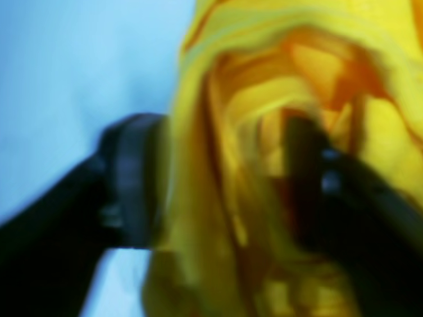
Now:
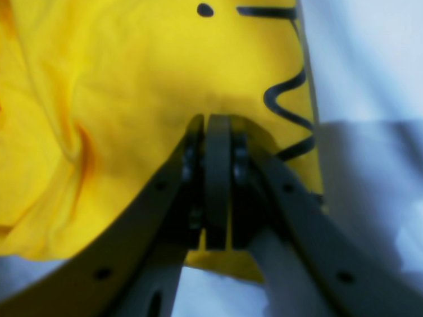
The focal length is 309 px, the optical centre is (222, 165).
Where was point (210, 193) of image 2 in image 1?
moved
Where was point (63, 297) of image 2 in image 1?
on the gripper
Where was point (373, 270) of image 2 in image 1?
on the gripper
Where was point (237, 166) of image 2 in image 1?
moved
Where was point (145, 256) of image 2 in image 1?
on the gripper
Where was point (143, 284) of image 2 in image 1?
on the gripper
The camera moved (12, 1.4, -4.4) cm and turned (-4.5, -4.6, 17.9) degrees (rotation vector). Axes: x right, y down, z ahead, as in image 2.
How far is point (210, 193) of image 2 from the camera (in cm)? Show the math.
In image 1: it moved, so can't triangulate
Depth ≈ 8.9 cm
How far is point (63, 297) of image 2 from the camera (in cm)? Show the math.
In image 1: it moves with the camera, so can't triangulate
Depth ≈ 5.2 cm
